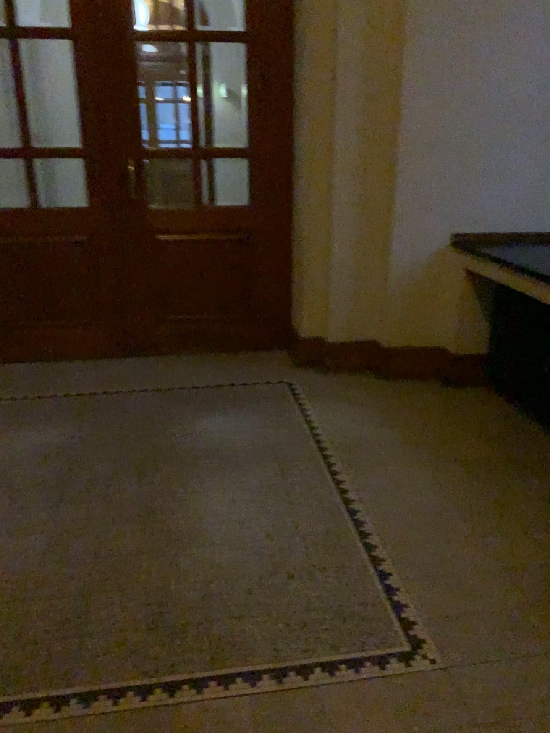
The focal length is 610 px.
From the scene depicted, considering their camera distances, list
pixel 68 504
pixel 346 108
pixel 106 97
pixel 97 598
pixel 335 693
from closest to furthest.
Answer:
pixel 335 693 → pixel 97 598 → pixel 68 504 → pixel 346 108 → pixel 106 97

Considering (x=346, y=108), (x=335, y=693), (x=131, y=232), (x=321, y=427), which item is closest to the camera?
(x=335, y=693)

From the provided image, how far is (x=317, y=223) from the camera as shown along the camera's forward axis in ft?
13.1

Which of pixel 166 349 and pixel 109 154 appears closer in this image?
pixel 109 154

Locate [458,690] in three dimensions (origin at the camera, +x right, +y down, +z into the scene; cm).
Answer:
(54, 96, 178)

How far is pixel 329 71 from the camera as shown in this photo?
3650 millimetres

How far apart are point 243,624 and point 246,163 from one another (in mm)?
3125

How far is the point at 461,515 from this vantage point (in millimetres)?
2600

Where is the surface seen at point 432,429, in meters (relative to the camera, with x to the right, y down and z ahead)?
(0.87, 0.39, 3.38)

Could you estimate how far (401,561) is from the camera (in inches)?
91.4

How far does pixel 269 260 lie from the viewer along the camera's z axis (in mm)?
4461

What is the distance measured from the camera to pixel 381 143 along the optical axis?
3703mm

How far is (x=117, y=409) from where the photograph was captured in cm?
363

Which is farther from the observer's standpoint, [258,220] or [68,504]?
[258,220]

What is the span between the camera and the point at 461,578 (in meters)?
2.23

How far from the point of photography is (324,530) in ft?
8.25

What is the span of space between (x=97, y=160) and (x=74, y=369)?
4.68 ft

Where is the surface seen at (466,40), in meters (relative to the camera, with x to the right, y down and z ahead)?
(1.09, -1.79, 3.44)

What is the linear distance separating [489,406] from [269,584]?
6.63 feet

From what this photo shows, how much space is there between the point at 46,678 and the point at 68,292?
2.97 metres

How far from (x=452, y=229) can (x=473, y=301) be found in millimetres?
467

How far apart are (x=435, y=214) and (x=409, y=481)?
5.76 feet

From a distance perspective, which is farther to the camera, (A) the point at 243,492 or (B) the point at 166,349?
(B) the point at 166,349
